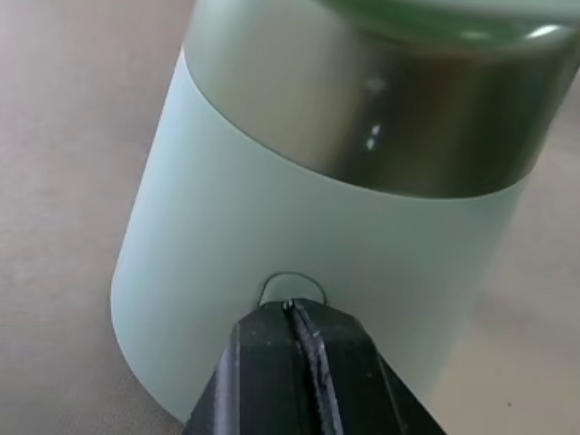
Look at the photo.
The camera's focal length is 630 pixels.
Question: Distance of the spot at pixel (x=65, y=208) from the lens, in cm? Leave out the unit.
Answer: 17

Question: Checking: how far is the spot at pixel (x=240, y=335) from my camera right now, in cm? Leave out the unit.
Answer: 9

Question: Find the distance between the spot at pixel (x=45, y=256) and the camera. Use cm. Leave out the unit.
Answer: 15

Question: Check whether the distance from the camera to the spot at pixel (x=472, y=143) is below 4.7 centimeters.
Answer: No

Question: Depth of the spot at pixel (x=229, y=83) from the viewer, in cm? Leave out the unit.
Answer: 10

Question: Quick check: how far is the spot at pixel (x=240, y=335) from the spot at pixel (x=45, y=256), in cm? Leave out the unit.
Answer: 8

